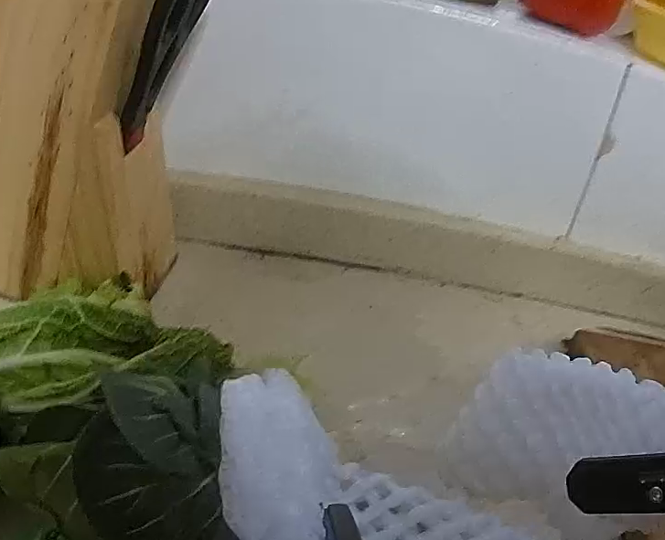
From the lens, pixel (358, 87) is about 38.8 centimetres away.
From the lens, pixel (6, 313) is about 24.0 centimetres away.
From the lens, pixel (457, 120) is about 39.7 centimetres away.
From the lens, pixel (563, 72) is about 37.7 centimetres away.
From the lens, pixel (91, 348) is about 24.9 centimetres away.
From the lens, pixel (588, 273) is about 42.8 centimetres away.
